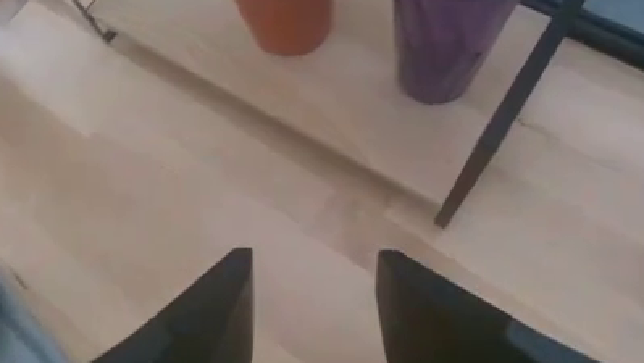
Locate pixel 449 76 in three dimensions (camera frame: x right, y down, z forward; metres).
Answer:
(0.092, -0.077, 0.391)

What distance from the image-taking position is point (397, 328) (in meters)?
0.09

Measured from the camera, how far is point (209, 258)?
1.518 ft

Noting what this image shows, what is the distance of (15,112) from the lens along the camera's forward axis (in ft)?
1.73

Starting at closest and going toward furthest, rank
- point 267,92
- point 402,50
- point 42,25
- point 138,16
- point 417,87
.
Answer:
point 402,50, point 417,87, point 267,92, point 138,16, point 42,25

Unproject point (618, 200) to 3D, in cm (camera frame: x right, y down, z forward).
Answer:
(24.6, 1.6, 45.6)

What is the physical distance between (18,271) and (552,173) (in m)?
0.50

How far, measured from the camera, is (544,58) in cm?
29.6

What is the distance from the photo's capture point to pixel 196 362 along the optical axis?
0.194 ft

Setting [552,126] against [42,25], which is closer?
[552,126]

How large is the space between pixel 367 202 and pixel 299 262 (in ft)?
0.26

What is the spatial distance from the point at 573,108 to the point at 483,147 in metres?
0.24

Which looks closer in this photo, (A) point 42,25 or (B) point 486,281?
(B) point 486,281

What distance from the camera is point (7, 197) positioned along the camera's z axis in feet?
1.63

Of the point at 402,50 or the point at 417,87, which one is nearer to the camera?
the point at 402,50

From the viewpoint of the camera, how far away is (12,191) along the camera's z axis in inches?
19.60

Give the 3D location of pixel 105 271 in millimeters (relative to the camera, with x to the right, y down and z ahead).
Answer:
(-200, 84, 464)

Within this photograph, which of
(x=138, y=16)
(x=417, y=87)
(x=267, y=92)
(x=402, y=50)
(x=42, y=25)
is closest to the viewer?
(x=402, y=50)

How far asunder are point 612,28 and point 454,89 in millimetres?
183

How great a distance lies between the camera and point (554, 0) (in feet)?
1.65

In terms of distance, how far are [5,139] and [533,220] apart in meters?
0.52

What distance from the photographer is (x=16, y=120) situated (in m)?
0.52

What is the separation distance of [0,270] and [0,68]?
0.23m
